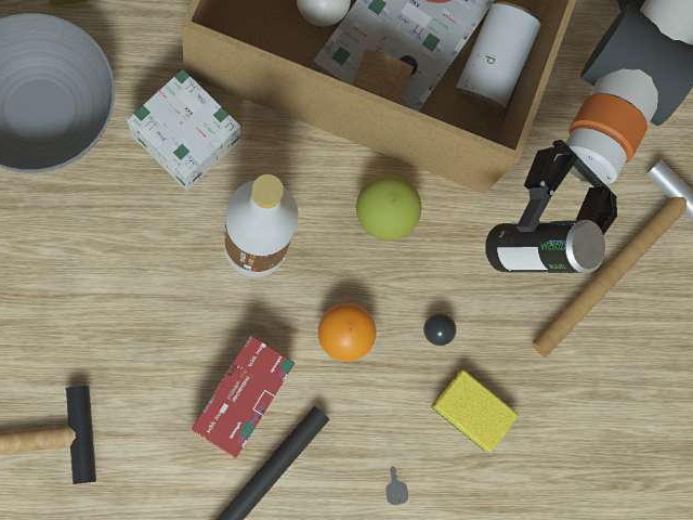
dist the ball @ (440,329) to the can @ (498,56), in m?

0.34 m

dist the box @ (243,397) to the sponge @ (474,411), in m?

0.28 m

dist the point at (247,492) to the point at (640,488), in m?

0.48 m

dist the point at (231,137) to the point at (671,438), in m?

0.65 m

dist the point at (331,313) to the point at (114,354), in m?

0.26 m

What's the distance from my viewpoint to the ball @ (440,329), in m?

1.38 m

